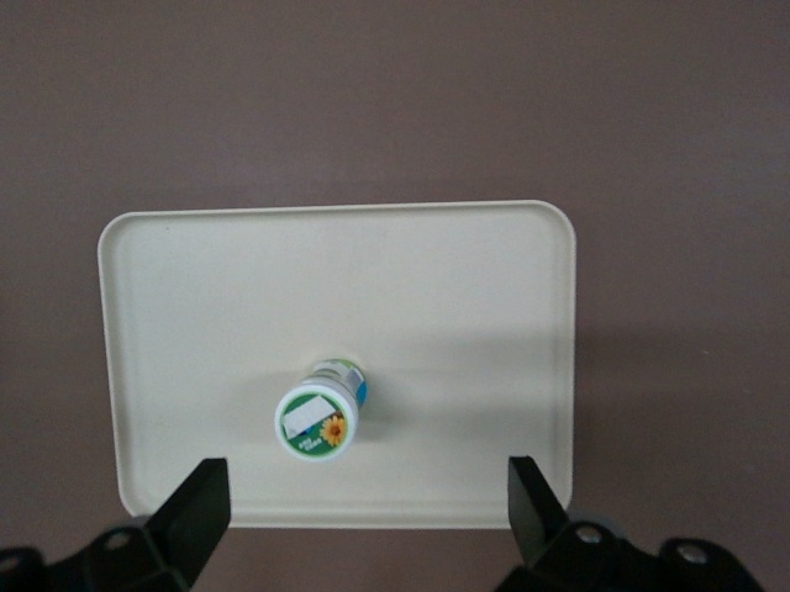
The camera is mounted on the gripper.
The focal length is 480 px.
Input: Sighting down the gripper, is the tray at x=446, y=296 within 2 cm of that line?
1. No
2. Yes
Output: 1
Input: How far must the jaws travel forward to reach the level of the tray at x=446, y=296?
1. 15 cm
2. 23 cm
Output: 2
